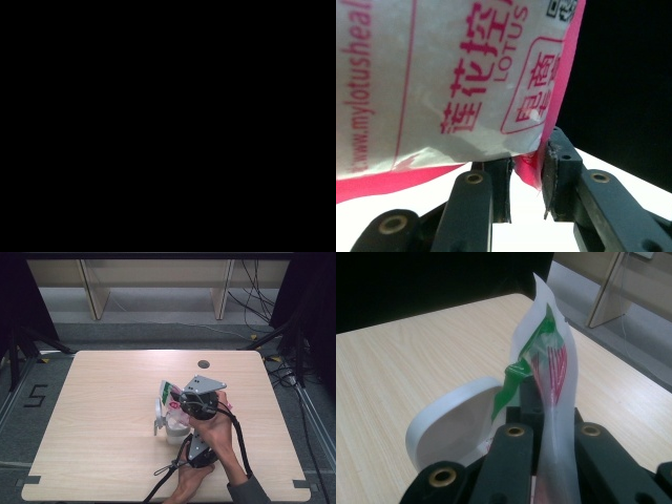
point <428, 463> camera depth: 14.2 cm.
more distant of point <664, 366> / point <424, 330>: Point <664, 366>.
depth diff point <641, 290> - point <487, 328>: 94.6 cm.
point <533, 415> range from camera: 7.9 cm.
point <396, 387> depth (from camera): 36.3 cm.
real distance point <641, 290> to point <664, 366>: 59.0 cm.
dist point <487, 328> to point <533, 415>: 44.6 cm.
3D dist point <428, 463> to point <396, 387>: 25.5 cm.
